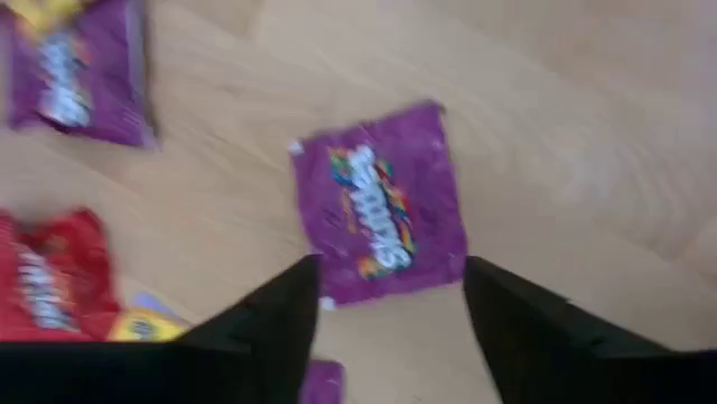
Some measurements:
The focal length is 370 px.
In this photo, which way should my eyes move to go from the red packet at (50, 279) to the purple packet at (381, 219), right or left?
right
After the purple packet at (381, 219) and the red packet at (50, 279) trade places, the purple packet at (381, 219) ends up on which side of where it started in the image, left or right?
left
